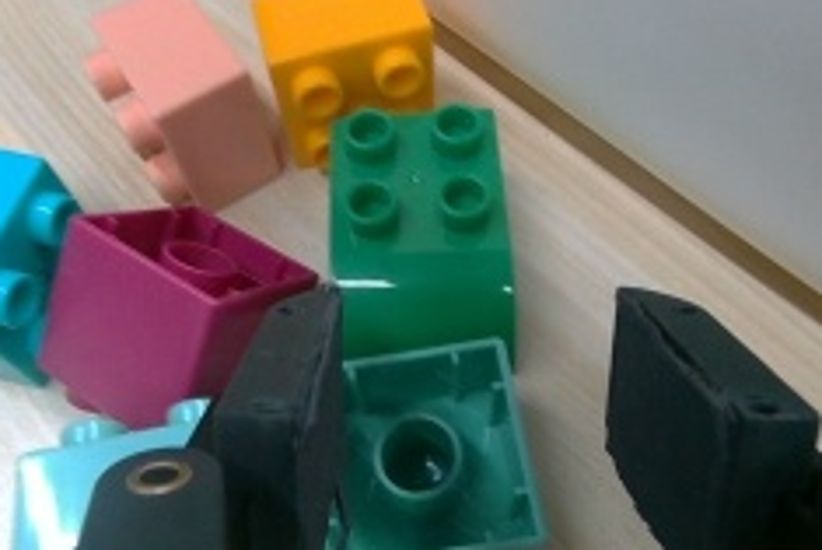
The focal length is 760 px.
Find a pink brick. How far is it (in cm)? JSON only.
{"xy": [169, 71], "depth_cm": 13.8}
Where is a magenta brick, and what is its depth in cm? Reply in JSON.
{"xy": [169, 289], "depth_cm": 11.7}
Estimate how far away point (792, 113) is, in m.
0.109
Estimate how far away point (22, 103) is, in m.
0.178
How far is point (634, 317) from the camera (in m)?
0.090
